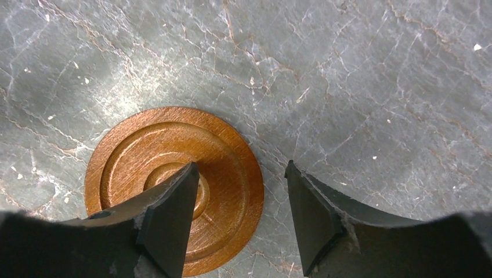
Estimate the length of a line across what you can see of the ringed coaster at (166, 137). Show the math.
True size: about 11.1 cm
Edges: (105, 135), (254, 231)
Size in the image = sqrt((254 - 105)^2 + (231 - 135)^2) = 177 px
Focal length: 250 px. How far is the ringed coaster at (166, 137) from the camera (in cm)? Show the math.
Distance = focal length * true size / size in the image = 250 * 11.1 / 177 = 15.7 cm
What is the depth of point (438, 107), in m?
0.167
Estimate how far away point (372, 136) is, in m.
0.167
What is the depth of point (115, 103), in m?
0.155
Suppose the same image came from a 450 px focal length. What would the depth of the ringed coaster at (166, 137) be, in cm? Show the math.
Distance = focal length * true size / size in the image = 450 * 11.1 / 177 = 28.2 cm
